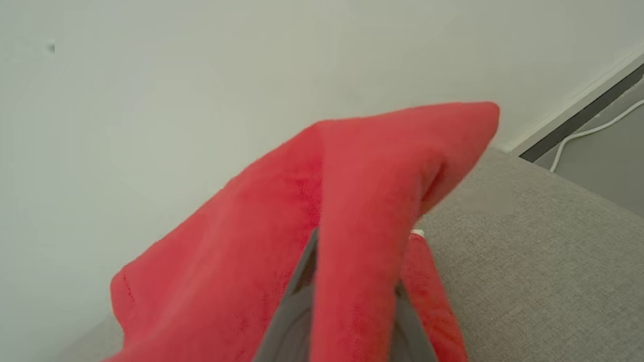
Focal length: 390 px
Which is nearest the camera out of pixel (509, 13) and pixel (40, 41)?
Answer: Pixel (40, 41).
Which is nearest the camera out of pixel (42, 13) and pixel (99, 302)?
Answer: Pixel (42, 13).
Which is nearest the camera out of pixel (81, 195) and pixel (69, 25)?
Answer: Pixel (69, 25).
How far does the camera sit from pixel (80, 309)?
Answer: 19.6 in.
